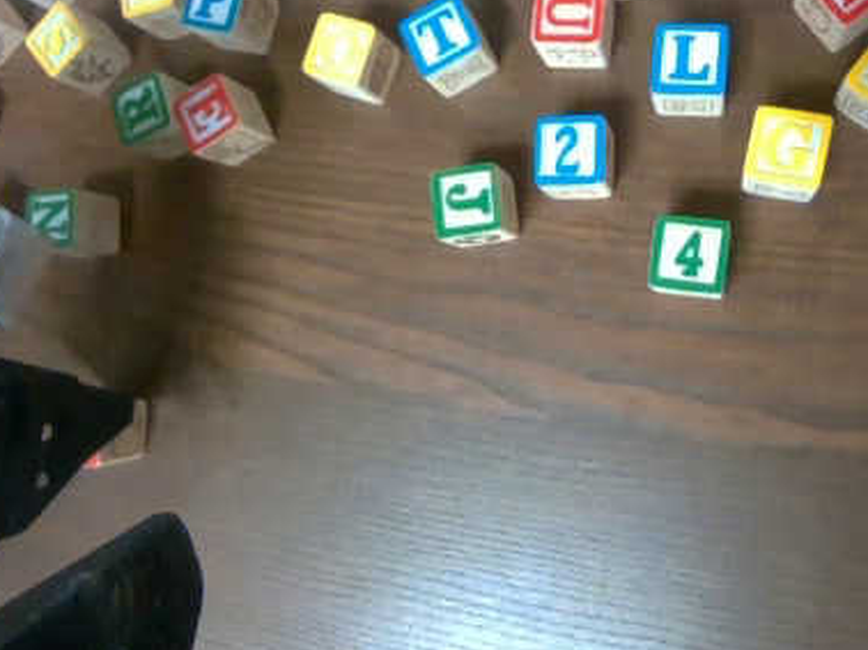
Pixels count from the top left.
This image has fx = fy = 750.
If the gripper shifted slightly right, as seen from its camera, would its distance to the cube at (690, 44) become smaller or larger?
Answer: smaller
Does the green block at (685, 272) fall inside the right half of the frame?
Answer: yes
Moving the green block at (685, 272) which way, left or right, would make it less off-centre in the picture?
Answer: left
